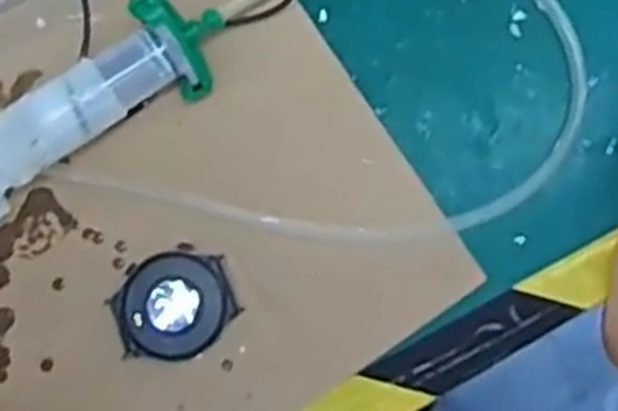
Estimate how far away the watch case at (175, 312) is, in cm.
40.2
